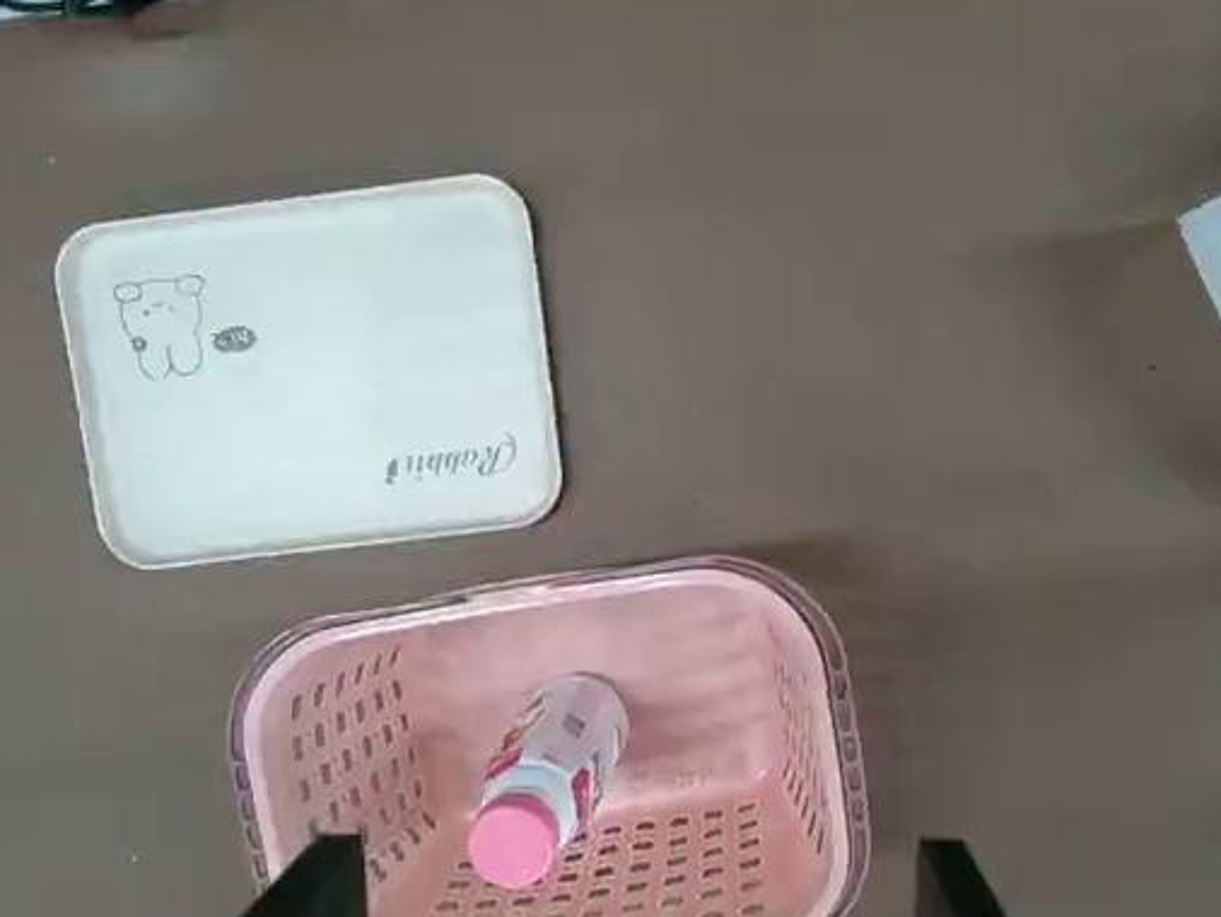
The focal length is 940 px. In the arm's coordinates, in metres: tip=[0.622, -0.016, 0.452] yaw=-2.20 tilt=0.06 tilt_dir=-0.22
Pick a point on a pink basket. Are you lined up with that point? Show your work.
Pink basket: pixel (722, 855)
Where the gripper would land: (711, 575)
Offset right in the image ≈ 0.008 m
Offset up in the image ≈ -0.156 m
Image right, in the arm's axes = (cos(yaw), sin(yaw)) = (cos(-2.20), sin(-2.20)) = (-0.589, -0.808)
Image up, in the arm's axes = (-sin(yaw), cos(yaw)) = (0.808, -0.589)
Move = offset right × image right + offset up × image up = 0.008 × (-0.589, -0.808) + (-0.156) × (0.808, -0.589) = (-0.131, 0.085) m
Goal = tip + move = (0.622, -0.016) + (-0.131, 0.085) = (0.491, 0.069) m
Length of the move = √((-0.131)² + 0.085²) = 0.156 m
Lined up (within 0.02 m)? 0.156 ≥ 0.02, so no
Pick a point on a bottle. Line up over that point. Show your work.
Bottle: pixel (544, 778)
Where the gripper would land: (711, 575)
Offset right in the image ≈ -0.075 m
Offset up in the image ≈ -0.078 m
Image right, in the arm's axes = (cos(yaw), sin(yaw)) = (cos(-2.20), sin(-2.20)) = (-0.589, -0.808)
Image up, in the arm's axes = (-sin(yaw), cos(yaw)) = (0.808, -0.589)
Move = offset right × image right + offset up × image up = -0.075 × (-0.589, -0.808) + (-0.078) × (0.808, -0.589) = (-0.019, 0.107) m
Goal = tip + move = (0.622, -0.016) + (-0.019, 0.107) = (0.603, 0.091) m
Length of the move = √((-0.019)² + 0.107²) = 0.109 m
Lined up before the move (within 0.02 m)? 0.109 ≥ 0.02, so no
